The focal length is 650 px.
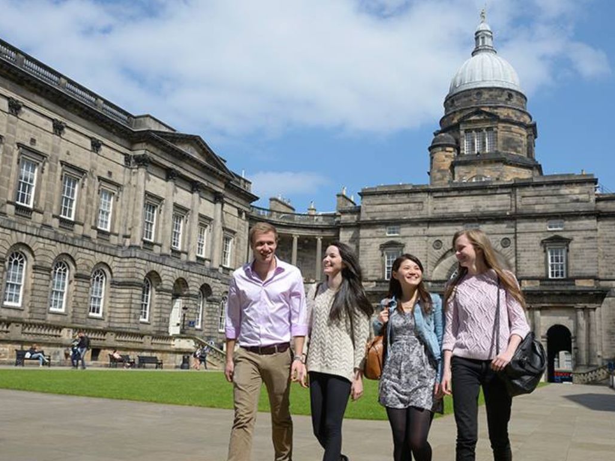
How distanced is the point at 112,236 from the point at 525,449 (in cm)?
2959

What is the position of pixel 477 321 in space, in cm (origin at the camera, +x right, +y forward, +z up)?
(141, 542, -75)

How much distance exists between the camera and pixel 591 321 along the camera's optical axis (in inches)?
1673

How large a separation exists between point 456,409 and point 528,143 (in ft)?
179

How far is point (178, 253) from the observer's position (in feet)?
129

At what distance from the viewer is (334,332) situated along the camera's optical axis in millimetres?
5537

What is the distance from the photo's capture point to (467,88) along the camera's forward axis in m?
59.2

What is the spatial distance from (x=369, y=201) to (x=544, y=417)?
1482 inches

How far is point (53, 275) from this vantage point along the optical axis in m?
31.1

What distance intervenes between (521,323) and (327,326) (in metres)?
1.60

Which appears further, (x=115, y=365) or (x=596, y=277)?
(x=596, y=277)

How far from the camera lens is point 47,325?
29175 mm

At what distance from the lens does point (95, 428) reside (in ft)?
28.6

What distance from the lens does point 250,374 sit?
552cm

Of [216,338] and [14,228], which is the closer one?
[14,228]

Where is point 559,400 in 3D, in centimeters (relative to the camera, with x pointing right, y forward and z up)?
(811, 2110, -546)

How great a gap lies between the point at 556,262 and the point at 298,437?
1581 inches

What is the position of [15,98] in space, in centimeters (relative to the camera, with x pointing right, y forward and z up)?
(-1309, 2928, 594)

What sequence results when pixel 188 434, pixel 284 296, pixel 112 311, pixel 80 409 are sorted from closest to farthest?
pixel 284 296, pixel 188 434, pixel 80 409, pixel 112 311

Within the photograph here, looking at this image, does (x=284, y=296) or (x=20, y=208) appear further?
(x=20, y=208)

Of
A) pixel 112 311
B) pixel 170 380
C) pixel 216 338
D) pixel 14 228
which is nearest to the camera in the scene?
pixel 170 380

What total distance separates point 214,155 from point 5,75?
1517 cm

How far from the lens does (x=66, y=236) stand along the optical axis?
31.7 meters
